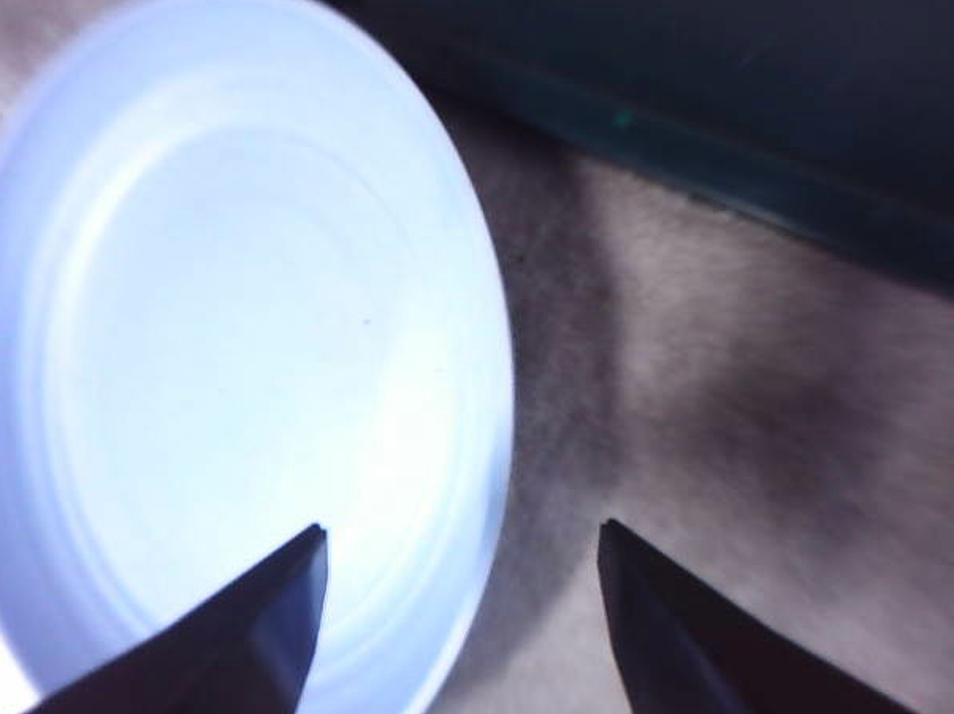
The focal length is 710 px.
Q1. Am I, at my fingertips, closer than 20 centimeters to the plate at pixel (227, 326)?
A1. yes

